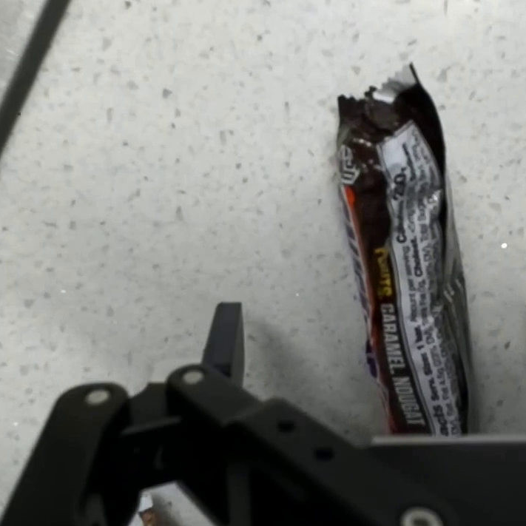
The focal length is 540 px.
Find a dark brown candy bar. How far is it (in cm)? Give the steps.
Pixel: (391, 150)
Endpoints: (353, 262), (458, 246)
Size in pixels = √((458 - 353)² + (262 - 246)²) = 106 px
True size ≈ 2.9 cm
Distance = focal length · true size / size in pixels = 540 · 2.9 / 106 = 14.8 cm
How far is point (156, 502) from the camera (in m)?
0.20
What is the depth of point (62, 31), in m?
0.16
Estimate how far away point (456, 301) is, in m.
0.15
